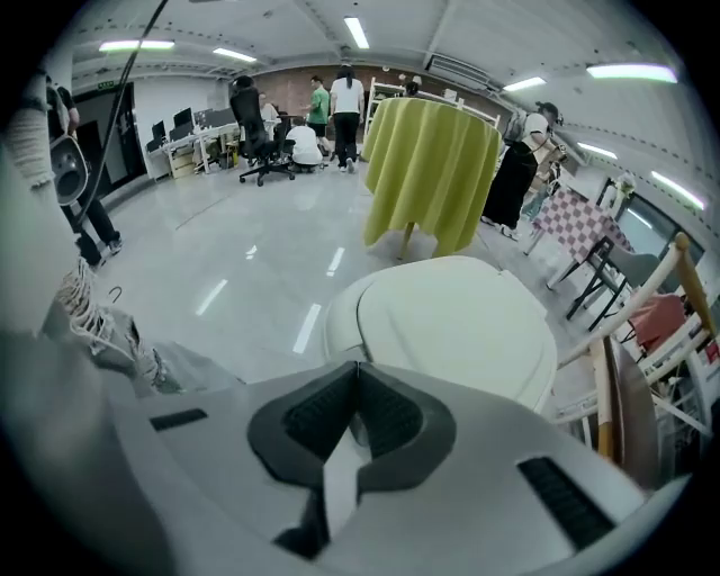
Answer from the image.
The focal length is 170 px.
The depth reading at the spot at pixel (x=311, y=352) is 0.54 metres.
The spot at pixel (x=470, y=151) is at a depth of 0.48 metres.
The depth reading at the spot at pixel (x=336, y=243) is 0.97 metres.
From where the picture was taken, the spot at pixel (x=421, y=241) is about 1.11 metres away.
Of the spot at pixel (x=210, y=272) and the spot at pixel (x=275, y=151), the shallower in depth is the spot at pixel (x=210, y=272).
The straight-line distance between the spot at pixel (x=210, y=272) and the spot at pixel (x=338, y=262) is 0.67 metres.
